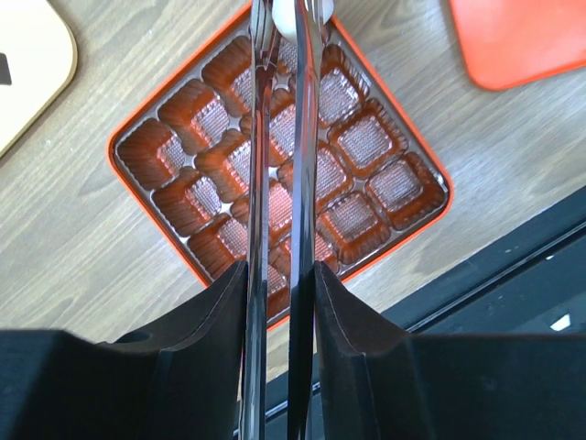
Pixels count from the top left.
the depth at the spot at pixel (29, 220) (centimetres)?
34.4 cm
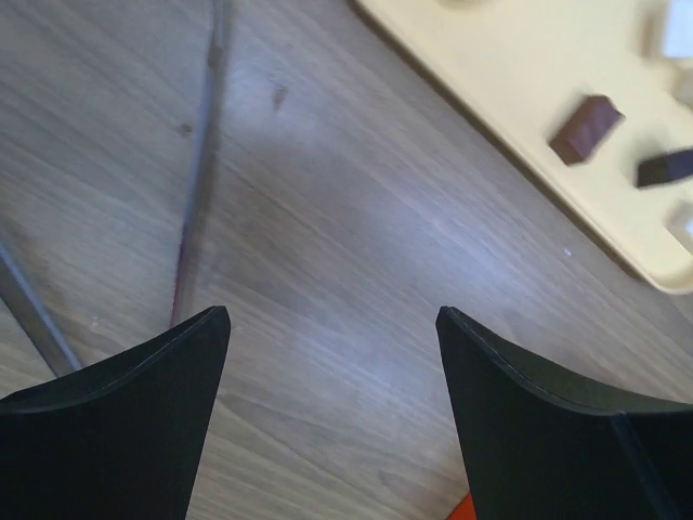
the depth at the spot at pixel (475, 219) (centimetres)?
24.8 cm
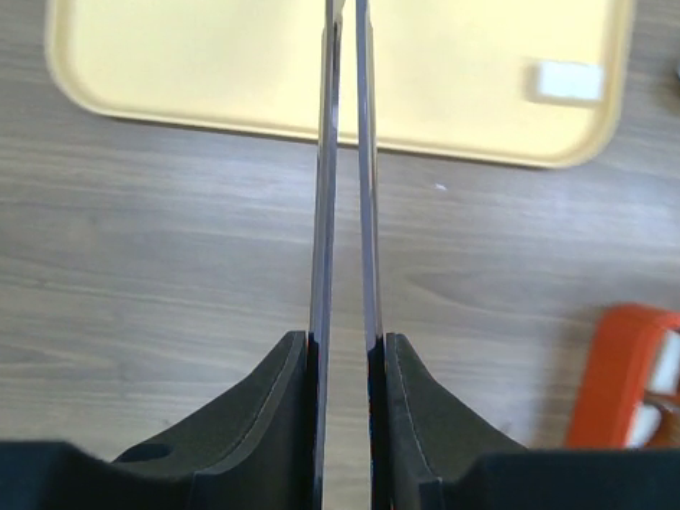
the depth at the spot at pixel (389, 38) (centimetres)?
31.4 cm
